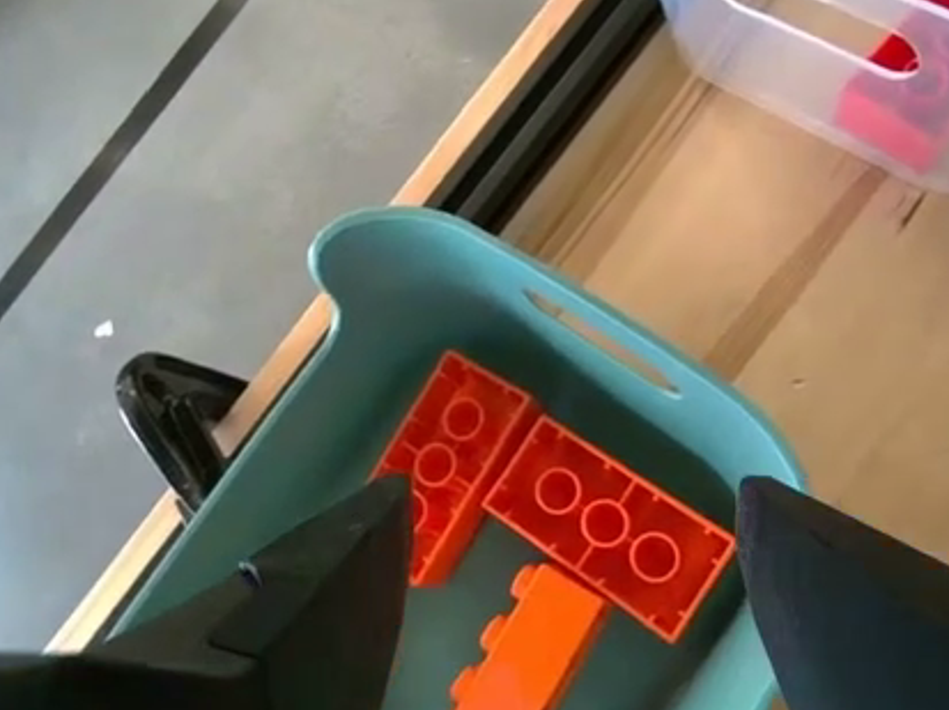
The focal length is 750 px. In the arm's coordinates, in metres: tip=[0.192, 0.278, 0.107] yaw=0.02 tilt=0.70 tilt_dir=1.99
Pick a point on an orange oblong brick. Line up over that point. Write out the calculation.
Orange oblong brick: pixel (603, 522)
Going straight down, the gripper lands at: (675, 553)
Offset right in the image ≈ -0.020 m
Offset up in the image ≈ 0.008 m
Image right, in the arm's axes = (cos(yaw), sin(yaw)) = (cos(0.02), sin(0.02)) = (1.000, 0.020)
Image up, in the arm's axes = (-sin(yaw), cos(yaw)) = (-0.020, 1.000)
Move = offset right × image right + offset up × image up = -0.020 × (1.000, 0.020) + 0.008 × (-0.020, 1.000) = (-0.020, 0.008) m
New position = tip + move = (0.192, 0.278) + (-0.020, 0.008) = (0.172, 0.286) m
Length of the move = √((-0.020)² + 0.008²) = 0.022 m
Lined up before moving (within 0.02 m)? 0.022 ≥ 0.02, so no
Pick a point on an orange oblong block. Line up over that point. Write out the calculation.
Orange oblong block: pixel (506, 690)
Going straight down, the gripper lands at: (675, 553)
Offset right in the image ≈ -0.045 m
Offset up in the image ≈ -0.035 m
Image right, in the arm's axes = (cos(yaw), sin(yaw)) = (cos(0.02), sin(0.02)) = (1.000, 0.020)
Image up, in the arm's axes = (-sin(yaw), cos(yaw)) = (-0.020, 1.000)
Move = offset right × image right + offset up × image up = -0.045 × (1.000, 0.020) + (-0.035) × (-0.020, 1.000) = (-0.044, -0.036) m
New position = tip + move = (0.192, 0.278) + (-0.044, -0.036) = (0.148, 0.242) m
Length of the move = √((-0.044)² + (-0.036)²) = 0.057 m
Lined up before moving (within 0.02 m)? 0.057 ≥ 0.02, so no
